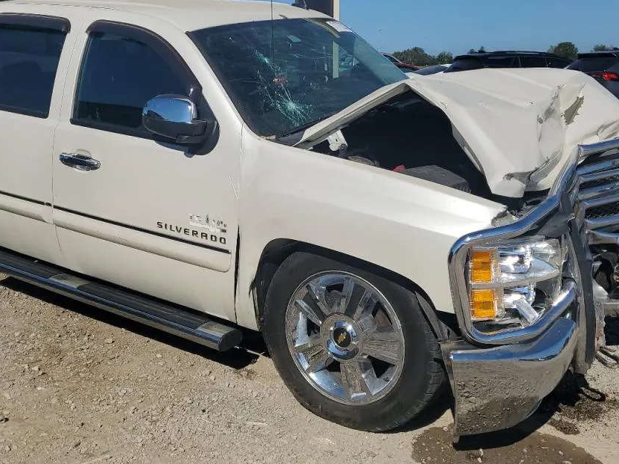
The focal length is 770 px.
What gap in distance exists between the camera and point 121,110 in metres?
3.91

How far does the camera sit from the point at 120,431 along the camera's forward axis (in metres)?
3.48

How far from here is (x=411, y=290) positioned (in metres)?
3.20

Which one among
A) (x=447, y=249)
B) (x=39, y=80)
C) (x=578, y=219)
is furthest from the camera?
(x=39, y=80)

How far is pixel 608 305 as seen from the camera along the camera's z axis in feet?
12.4

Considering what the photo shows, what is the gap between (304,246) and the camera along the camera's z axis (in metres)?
3.44

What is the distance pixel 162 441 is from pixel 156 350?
958mm

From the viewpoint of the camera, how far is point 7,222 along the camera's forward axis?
14.7 feet

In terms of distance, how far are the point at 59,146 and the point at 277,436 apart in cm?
191

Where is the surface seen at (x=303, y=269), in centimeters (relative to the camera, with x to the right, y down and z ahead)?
(-3, 16, 346)

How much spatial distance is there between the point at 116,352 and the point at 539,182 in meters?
2.39

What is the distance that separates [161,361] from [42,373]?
624 mm

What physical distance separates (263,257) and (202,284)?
0.39 meters

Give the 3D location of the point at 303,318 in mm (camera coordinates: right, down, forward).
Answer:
(-31, 393, 3552)

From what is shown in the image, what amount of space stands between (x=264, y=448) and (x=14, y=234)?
2110mm

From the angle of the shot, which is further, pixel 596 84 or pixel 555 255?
pixel 596 84

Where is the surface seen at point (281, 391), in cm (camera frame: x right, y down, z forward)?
(-14, 79, 388)

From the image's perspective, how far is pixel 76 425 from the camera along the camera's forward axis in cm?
352

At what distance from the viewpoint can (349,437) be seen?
349cm

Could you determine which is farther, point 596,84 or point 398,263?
point 596,84

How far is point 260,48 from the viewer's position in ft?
13.4

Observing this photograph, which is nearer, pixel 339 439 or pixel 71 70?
pixel 339 439

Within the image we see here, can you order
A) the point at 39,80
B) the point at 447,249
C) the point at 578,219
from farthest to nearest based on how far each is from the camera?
the point at 39,80 → the point at 578,219 → the point at 447,249
